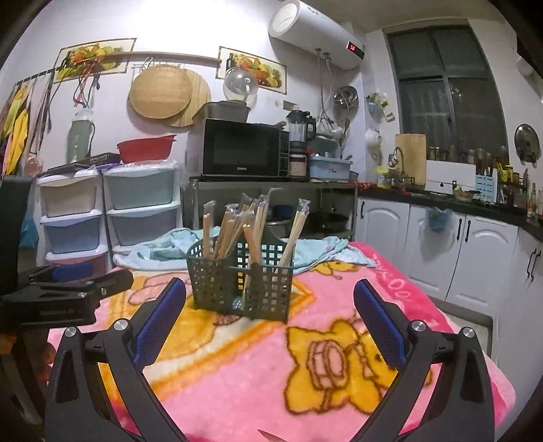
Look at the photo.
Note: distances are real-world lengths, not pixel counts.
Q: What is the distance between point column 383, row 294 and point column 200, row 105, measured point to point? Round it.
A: Approx. 50 inches
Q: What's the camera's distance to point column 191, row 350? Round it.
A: Approx. 10 inches
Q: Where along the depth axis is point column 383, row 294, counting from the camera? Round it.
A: Approx. 15 inches
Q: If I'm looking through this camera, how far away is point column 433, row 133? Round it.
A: Approx. 55 inches
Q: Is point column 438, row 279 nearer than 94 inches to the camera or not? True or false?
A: True
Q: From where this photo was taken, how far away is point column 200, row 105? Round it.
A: Approx. 42 inches
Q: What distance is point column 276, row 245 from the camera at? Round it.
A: Approx. 15 inches
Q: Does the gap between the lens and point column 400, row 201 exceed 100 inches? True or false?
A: False
